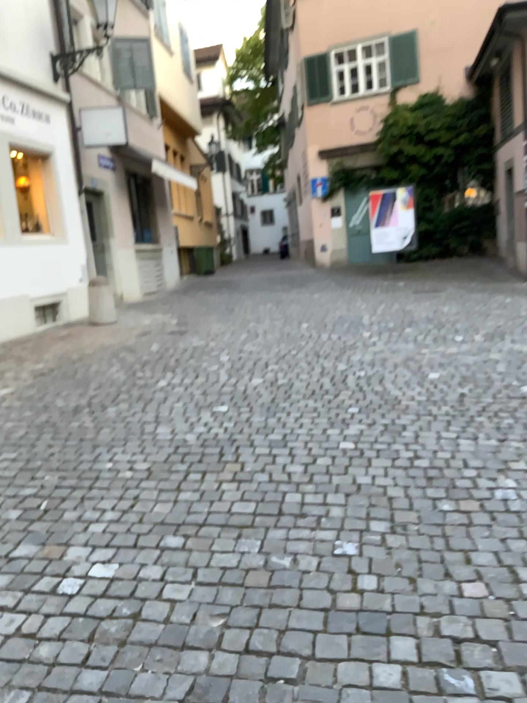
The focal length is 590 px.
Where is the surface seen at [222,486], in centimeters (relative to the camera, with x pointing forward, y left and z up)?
(293, 20, -70)

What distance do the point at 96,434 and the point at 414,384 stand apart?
7.63ft

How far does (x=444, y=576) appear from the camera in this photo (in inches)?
84.2

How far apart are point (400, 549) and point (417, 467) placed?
801 millimetres

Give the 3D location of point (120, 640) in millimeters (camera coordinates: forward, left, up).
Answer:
(1896, 454, -949)

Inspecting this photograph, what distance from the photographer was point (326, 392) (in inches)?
171

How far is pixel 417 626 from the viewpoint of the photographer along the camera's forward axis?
1881 mm

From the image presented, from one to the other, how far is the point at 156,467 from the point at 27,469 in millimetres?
719

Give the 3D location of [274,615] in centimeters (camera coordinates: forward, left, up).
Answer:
(197, -4, -90)

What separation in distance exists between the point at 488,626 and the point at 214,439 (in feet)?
6.45

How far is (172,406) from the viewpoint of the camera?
4195 mm

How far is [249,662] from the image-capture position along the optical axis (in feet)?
5.81

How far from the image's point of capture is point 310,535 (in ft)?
8.02

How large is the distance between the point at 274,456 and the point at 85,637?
1528mm

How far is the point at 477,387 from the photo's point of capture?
4.31 meters

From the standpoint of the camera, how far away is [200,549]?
7.82 ft

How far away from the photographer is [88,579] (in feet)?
7.27

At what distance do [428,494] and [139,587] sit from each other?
4.52 ft
